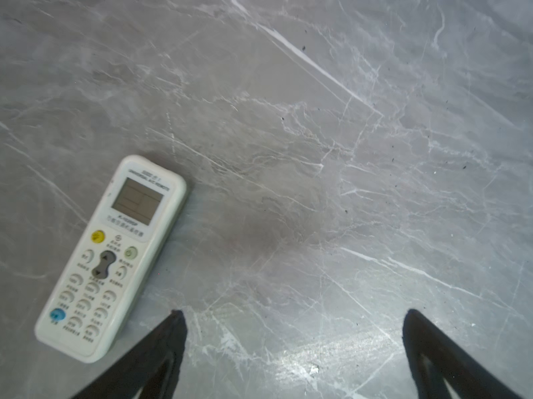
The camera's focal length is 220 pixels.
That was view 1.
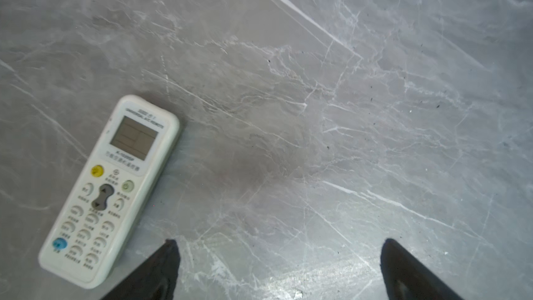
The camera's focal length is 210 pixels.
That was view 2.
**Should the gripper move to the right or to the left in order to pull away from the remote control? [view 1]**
Right

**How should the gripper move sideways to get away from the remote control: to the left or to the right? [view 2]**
Right

